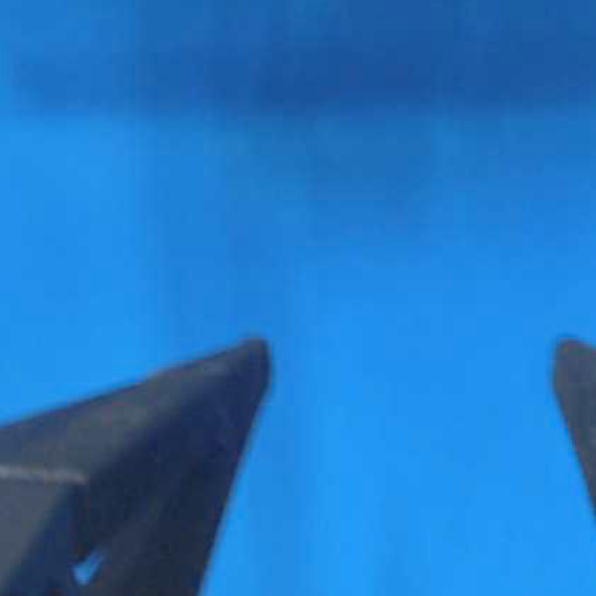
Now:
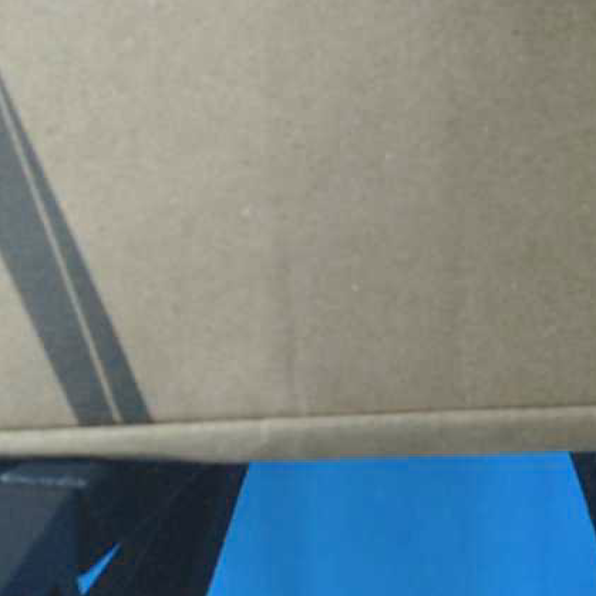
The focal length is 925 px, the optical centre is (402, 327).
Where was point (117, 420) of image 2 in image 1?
out of view
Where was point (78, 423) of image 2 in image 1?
out of view
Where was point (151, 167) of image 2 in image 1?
out of view
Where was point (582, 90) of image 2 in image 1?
out of view
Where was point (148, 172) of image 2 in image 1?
out of view
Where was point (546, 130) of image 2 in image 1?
out of view
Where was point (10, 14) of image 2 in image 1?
out of view
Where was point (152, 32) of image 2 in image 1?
out of view
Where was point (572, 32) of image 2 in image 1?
out of view
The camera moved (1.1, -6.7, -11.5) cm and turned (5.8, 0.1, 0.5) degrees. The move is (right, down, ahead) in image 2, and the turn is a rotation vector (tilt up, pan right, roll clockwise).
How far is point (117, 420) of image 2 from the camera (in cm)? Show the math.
Match in image 1: out of view, so can't triangulate
Estimated depth ≈ 10.0 cm
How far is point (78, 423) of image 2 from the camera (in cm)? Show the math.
Match in image 1: out of view, so can't triangulate
Estimated depth ≈ 10.0 cm
